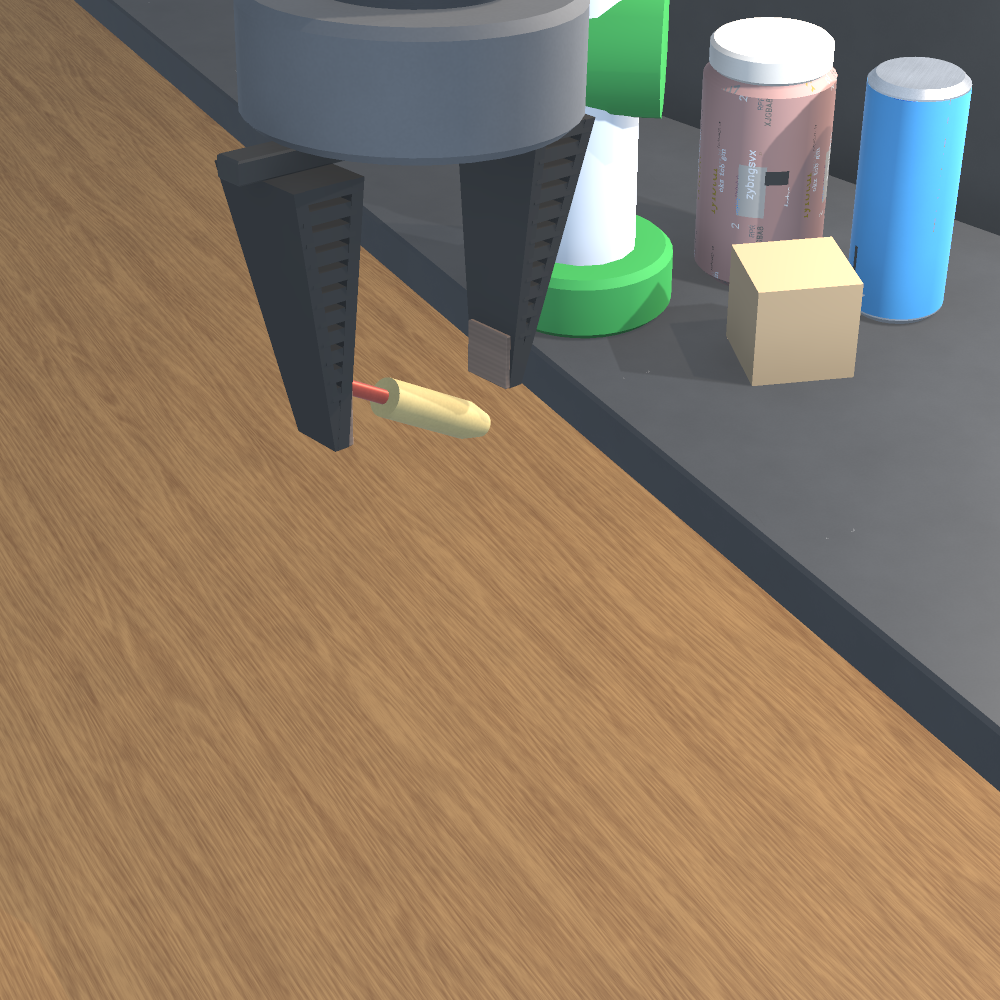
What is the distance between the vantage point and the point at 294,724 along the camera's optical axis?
168.8 cm

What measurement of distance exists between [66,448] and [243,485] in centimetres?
22.0

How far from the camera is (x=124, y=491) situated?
2003 millimetres

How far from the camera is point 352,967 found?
1451 millimetres

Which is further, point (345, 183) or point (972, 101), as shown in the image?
point (972, 101)

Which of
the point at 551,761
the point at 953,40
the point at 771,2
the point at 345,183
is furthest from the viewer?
the point at 551,761

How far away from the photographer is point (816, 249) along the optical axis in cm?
97.2

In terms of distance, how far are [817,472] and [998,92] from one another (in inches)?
11.97

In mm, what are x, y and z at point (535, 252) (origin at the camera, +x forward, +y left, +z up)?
(487, -9, 64)

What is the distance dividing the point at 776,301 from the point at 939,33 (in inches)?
9.66

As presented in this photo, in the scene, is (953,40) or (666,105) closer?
(953,40)

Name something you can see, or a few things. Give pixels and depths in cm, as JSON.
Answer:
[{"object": "can", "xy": [908, 185], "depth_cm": 96.6}, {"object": "jar", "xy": [763, 137], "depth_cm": 99.2}]

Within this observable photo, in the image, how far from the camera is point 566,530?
1933 millimetres

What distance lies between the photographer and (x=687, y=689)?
67.75 inches

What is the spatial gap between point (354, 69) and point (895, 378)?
1.991 ft

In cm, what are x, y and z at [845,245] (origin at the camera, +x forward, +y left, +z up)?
(109.5, -20.2, 14.9)

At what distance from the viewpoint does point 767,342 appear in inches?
37.42

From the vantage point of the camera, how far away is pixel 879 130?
960 mm
